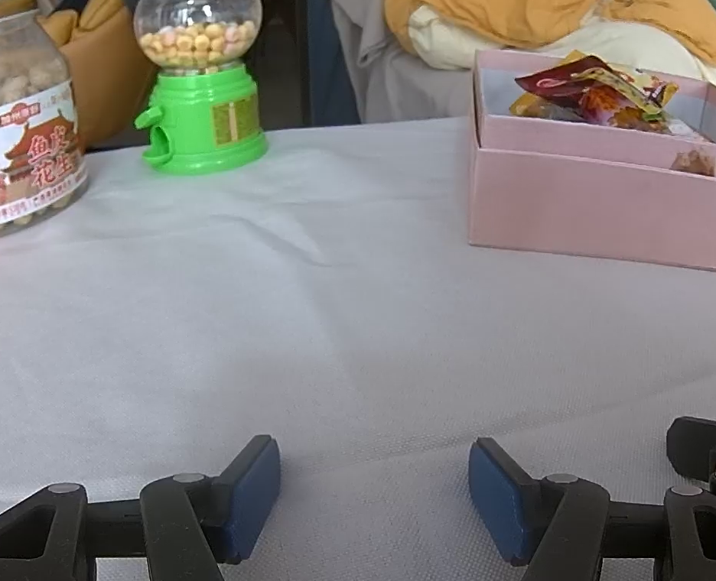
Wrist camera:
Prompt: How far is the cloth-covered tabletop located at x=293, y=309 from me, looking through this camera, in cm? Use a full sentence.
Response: From the viewpoint of this photo, the cloth-covered tabletop located at x=293, y=309 is 23.2cm away.

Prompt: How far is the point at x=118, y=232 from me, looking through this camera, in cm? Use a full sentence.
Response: From the viewpoint of this photo, the point at x=118, y=232 is 29.4cm away.

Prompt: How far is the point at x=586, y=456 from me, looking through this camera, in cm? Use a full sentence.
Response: From the viewpoint of this photo, the point at x=586, y=456 is 16.2cm away.

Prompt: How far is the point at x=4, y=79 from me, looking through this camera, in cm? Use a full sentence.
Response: From the viewpoint of this photo, the point at x=4, y=79 is 27.3cm away.

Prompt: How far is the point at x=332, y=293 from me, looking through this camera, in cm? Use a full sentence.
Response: From the viewpoint of this photo, the point at x=332, y=293 is 24.1cm away.

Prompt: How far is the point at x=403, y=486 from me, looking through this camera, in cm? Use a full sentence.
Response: From the viewpoint of this photo, the point at x=403, y=486 is 15.6cm away.

